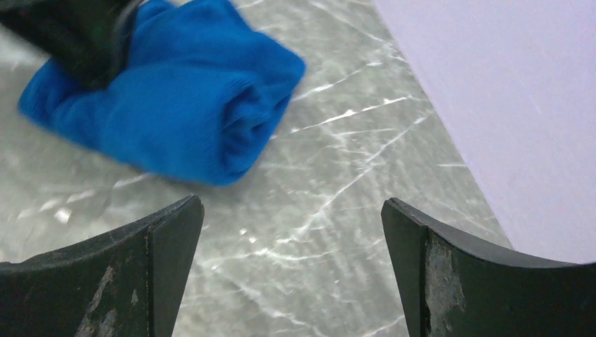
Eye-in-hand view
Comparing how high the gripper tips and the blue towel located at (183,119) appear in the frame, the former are lower.
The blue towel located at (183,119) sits 0.075 meters from the gripper's fingertips.
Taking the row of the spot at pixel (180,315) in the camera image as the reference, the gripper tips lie above it.
